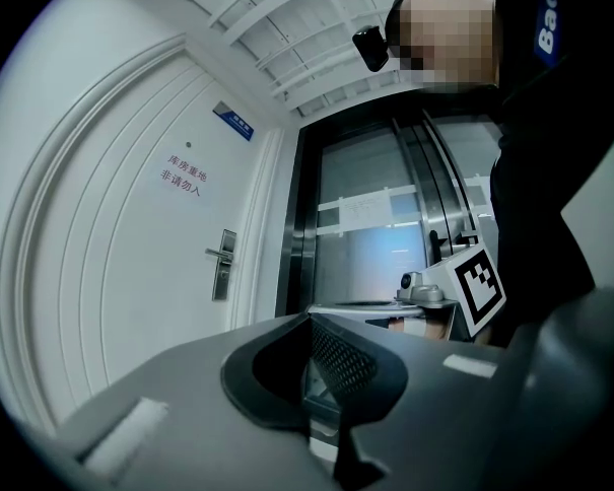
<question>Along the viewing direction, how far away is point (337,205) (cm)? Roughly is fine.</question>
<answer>Approx. 104cm</answer>
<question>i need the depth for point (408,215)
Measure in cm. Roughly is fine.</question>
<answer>Approx. 76cm</answer>
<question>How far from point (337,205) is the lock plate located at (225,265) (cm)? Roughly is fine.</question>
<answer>Approx. 79cm</answer>
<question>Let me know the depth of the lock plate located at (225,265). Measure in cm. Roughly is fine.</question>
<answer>Approx. 67cm</answer>
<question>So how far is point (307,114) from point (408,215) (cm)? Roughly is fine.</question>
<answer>Approx. 158cm</answer>
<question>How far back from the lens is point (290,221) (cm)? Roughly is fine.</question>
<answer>Approx. 103cm</answer>
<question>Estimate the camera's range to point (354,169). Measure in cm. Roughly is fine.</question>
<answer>Approx. 105cm</answer>
